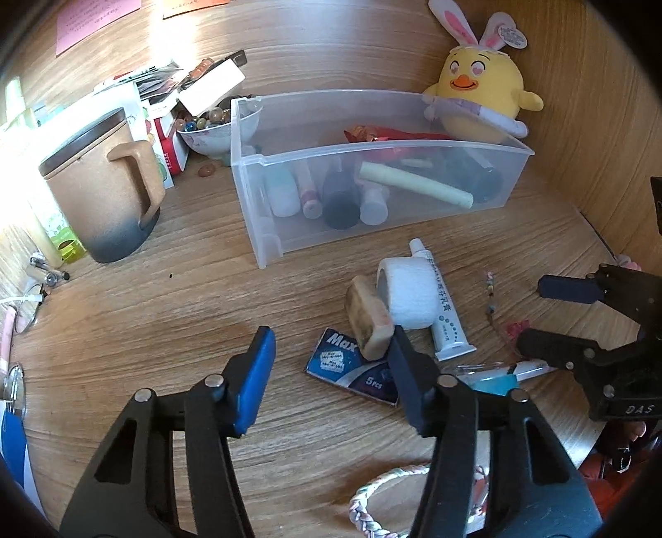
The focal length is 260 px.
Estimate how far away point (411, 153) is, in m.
0.135
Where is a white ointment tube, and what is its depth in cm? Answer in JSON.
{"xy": [445, 319], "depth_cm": 13.0}
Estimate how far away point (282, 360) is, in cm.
12.6
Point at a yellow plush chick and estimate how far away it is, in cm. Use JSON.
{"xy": [480, 87], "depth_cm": 24.1}
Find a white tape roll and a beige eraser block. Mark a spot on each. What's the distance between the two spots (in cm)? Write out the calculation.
White tape roll: at (414, 294), depth: about 11.1 cm
Beige eraser block: at (368, 319), depth: about 10.8 cm
Difference across the image: about 2.4 cm
Depth difference = 11.1 - 10.8 = 0.3 cm
Distance = sqrt(difference across the image^2 + depth difference^2) = sqrt(2.4^2 + 0.3^2) = 2.4 cm
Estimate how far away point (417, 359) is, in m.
0.085
